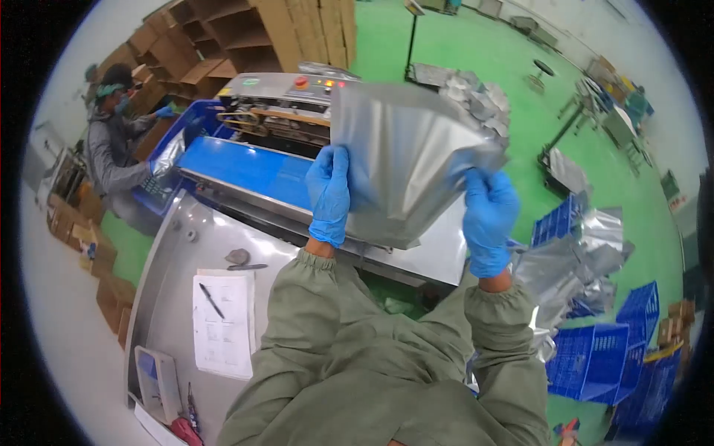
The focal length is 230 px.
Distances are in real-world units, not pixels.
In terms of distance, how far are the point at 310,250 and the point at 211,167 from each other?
53.2 cm

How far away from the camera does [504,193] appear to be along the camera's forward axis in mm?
228

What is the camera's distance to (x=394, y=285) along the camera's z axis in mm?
1069

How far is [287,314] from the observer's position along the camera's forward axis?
31.8cm

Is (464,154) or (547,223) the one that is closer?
(464,154)

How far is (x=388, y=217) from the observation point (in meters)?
0.321

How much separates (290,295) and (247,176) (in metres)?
0.411

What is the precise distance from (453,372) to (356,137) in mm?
552

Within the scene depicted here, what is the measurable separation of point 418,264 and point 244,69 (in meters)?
1.331

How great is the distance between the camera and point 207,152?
23.54 inches

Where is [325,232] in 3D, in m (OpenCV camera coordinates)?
(-0.056, 0.008, 0.309)

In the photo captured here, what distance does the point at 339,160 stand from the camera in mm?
287

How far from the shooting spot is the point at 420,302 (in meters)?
1.004

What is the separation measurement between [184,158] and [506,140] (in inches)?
51.27

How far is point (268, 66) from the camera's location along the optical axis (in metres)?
0.899

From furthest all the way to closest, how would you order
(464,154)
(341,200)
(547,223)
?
1. (547,223)
2. (341,200)
3. (464,154)

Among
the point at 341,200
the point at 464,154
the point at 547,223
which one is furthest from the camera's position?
the point at 547,223

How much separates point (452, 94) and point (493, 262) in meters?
0.973

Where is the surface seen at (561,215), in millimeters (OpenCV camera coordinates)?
(1051, -61, 896)

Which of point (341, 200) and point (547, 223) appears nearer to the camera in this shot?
point (341, 200)

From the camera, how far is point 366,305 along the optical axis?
2.100ft

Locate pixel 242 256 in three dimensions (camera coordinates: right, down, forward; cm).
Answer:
(-36.2, 8.6, 59.5)
